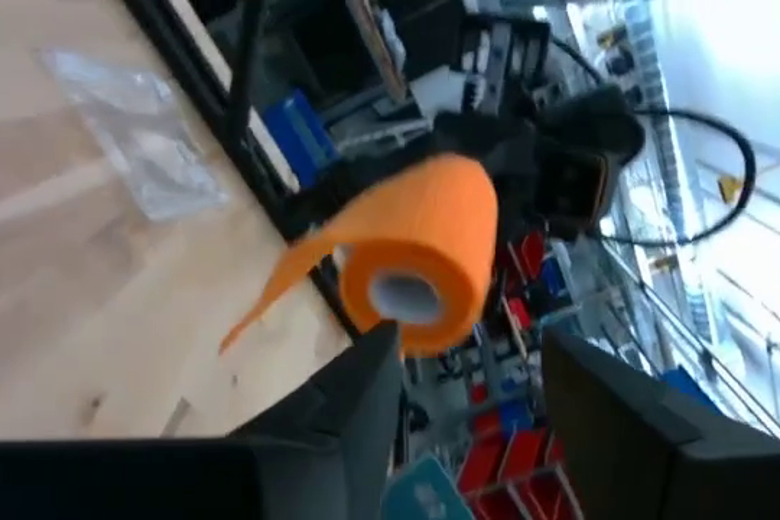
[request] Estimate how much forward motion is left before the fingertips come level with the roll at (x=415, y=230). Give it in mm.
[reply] 35 millimeters.
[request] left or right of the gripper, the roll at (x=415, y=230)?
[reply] Left.
